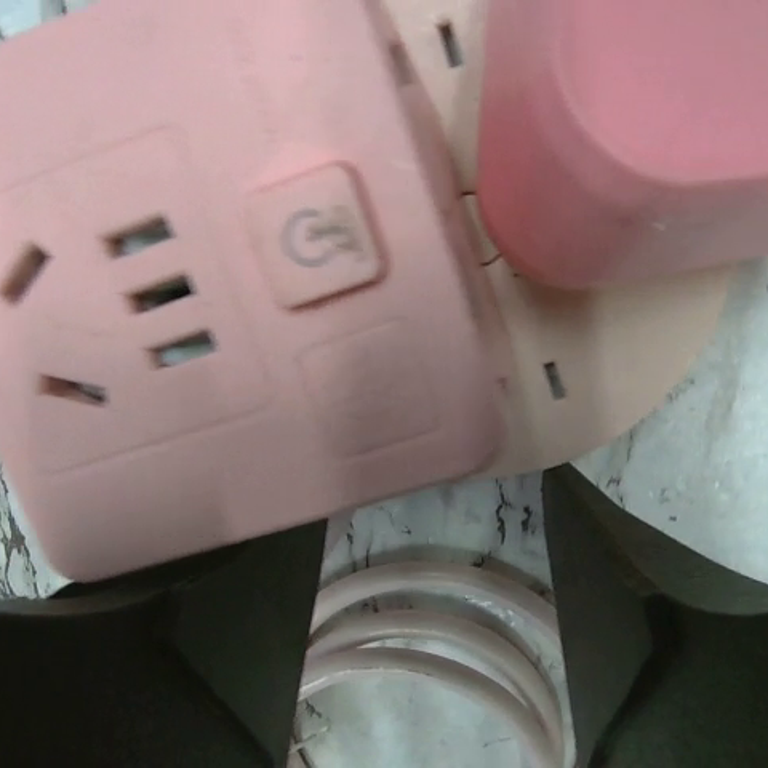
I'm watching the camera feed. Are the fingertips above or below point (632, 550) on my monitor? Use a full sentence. In the photo, the fingertips are above point (632, 550).
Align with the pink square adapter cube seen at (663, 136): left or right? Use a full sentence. The pink square adapter cube seen at (663, 136) lies to the gripper's right.
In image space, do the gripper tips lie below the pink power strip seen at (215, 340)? Yes.
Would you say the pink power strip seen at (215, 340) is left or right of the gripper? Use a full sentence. The side of the gripper that the pink power strip seen at (215, 340) is on is the left.
